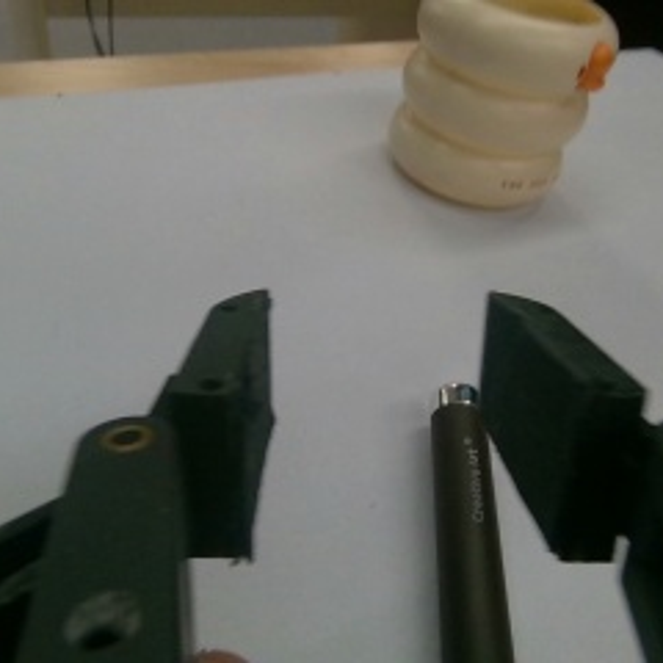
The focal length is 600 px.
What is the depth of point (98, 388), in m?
0.215
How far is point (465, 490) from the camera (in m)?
0.188
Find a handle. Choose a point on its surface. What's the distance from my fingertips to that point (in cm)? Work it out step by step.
Where the fingertips would meet: at (368, 371), depth ≈ 11.4 cm
Handle: at (462, 526), depth ≈ 18.0 cm
Forward = object depth - fingertip depth = 18.0 - 11.4 = 6.6 cm
Right of the fingertips ≈ 3.4 cm
Down from the fingertips ≈ 5.1 cm
Straight-line distance = √(forward² + right² + down²) = √(6.6² + 3.4² + 5.1²) = 9.0 cm
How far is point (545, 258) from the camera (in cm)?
32.2
